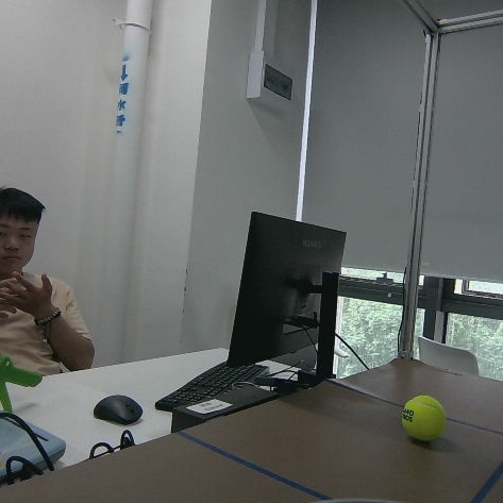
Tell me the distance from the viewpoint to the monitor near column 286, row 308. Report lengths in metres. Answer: 1.136 metres.
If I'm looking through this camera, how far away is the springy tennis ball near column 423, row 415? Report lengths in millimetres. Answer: It's 758 millimetres away.
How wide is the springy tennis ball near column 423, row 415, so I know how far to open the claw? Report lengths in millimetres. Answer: I'd estimate 66 millimetres.
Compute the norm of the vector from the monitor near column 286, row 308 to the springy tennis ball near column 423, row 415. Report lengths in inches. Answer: roughly 18.1 inches
